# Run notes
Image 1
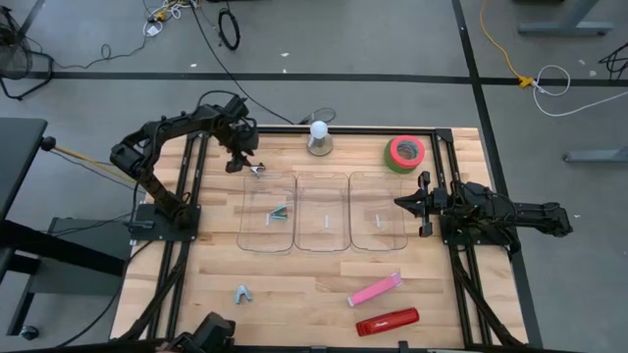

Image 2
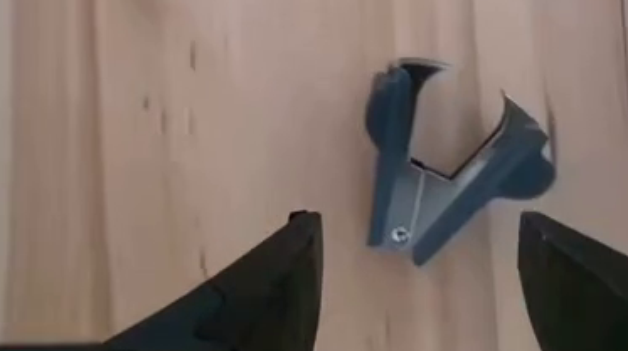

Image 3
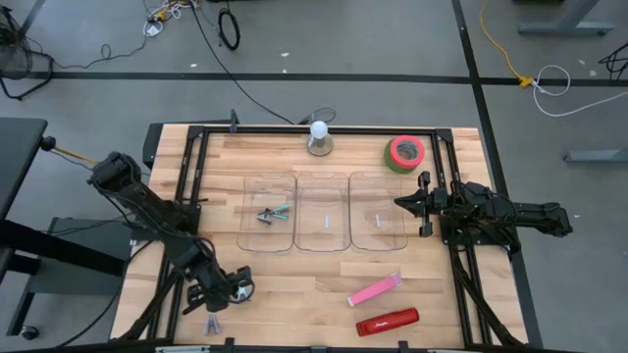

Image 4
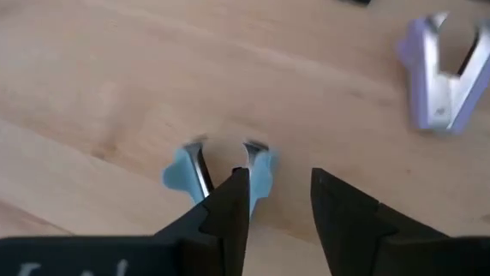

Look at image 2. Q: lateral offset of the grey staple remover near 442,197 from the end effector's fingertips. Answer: Right 8 mm
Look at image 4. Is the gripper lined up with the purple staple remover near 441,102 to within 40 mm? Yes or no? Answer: No
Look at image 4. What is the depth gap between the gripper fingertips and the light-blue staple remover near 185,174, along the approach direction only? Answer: About 22 mm
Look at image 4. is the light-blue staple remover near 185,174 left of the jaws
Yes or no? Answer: Yes
